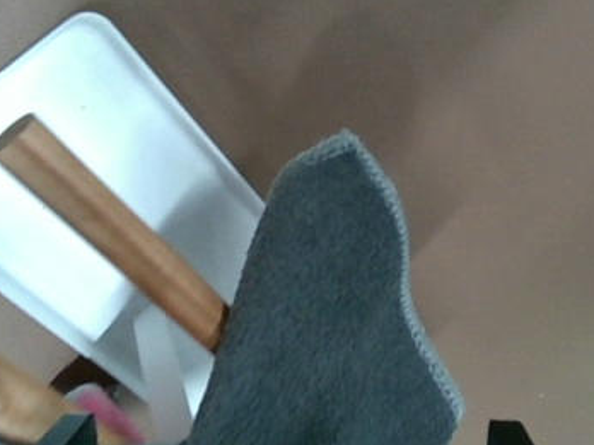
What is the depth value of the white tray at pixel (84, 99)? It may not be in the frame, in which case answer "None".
About 0.257 metres
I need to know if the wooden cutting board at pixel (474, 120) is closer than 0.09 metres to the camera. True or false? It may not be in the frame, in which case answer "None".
None
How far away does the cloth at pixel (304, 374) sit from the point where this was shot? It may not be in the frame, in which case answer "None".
About 0.189 metres
